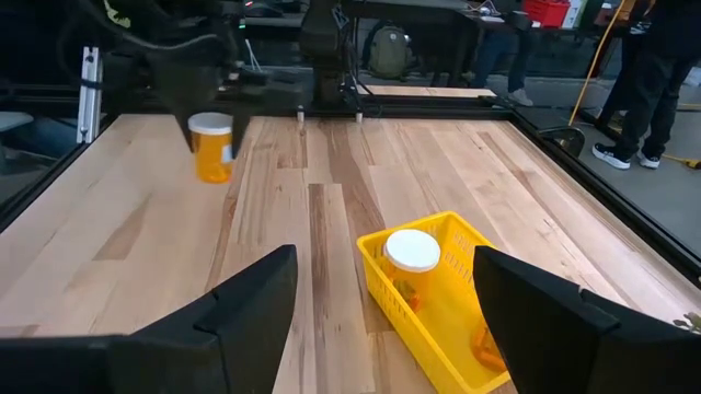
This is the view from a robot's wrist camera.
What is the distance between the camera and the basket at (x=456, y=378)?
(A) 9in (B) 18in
A
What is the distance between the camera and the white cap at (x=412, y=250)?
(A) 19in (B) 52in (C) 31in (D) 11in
D
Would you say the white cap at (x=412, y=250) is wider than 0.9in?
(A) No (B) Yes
B
